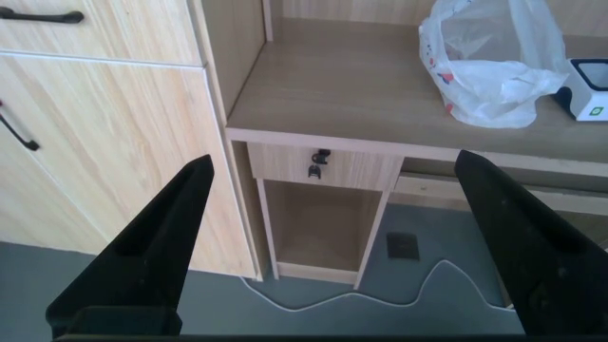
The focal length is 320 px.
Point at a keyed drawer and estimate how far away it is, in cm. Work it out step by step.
Location: (355, 170)
Edge pixels: (250, 160), (396, 173)
Apparent size = sqrt((396 - 250)**2 + (173 - 160)**2) = 147 px
Physical size ~ 27.2 cm
Depth = focal length * physical size / apparent size = 320 * 27.2 / 147 = 59.2 cm
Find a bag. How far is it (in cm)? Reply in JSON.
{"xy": [492, 48], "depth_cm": 60.3}
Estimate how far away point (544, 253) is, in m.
0.08
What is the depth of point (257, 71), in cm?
63.4
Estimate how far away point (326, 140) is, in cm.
52.0
